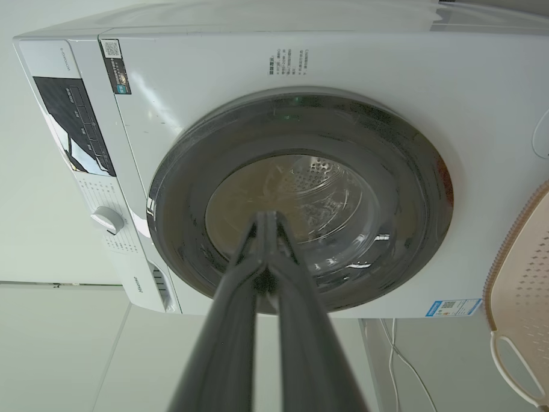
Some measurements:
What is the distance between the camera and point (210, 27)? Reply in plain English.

The camera sees point (210, 27) at a depth of 35.5 cm.

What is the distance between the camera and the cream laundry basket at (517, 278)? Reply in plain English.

The camera sees the cream laundry basket at (517, 278) at a depth of 49.4 cm.

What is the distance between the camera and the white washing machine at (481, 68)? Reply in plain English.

The camera sees the white washing machine at (481, 68) at a depth of 36.8 cm.

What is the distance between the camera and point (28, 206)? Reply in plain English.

The camera sees point (28, 206) at a depth of 125.7 cm.

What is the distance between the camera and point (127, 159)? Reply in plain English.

The camera sees point (127, 159) at a depth of 44.6 cm.

